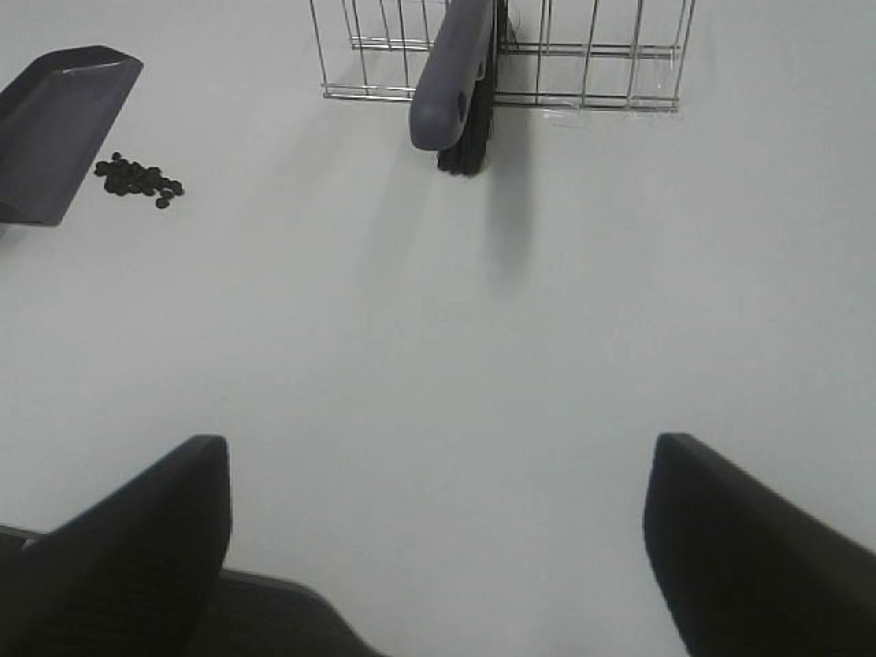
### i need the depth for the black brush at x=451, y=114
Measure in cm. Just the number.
34.8

